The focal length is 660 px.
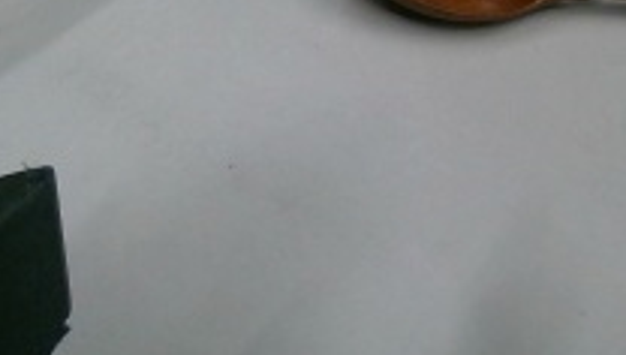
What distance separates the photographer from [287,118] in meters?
0.17

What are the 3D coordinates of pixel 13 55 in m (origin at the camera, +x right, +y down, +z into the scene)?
(-0.082, -0.034, 0.180)

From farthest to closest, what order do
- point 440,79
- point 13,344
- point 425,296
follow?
point 440,79 → point 425,296 → point 13,344

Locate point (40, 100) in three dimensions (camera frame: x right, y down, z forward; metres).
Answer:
(-0.071, -0.020, 0.171)

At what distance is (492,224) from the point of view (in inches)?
6.32

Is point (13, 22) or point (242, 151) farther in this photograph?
point (13, 22)

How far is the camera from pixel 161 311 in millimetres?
139

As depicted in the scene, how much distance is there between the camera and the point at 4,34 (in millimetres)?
184

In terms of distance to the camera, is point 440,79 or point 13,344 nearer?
point 13,344

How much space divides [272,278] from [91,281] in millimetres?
39

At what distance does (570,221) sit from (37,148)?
0.438 ft

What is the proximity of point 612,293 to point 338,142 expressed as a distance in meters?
0.07

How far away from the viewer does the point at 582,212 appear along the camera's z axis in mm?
165

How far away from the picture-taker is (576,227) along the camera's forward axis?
162 millimetres

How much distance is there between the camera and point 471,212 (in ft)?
0.53

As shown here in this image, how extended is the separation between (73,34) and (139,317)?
0.09 metres

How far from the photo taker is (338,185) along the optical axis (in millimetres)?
163

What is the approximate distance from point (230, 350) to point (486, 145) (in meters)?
0.09

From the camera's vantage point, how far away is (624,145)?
18.0 centimetres

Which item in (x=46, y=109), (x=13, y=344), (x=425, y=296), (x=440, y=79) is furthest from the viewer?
(x=440, y=79)

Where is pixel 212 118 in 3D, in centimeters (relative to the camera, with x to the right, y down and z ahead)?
(-2.6, -1.6, 17.3)

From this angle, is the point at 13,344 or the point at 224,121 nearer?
the point at 13,344

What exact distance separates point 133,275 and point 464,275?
74 millimetres
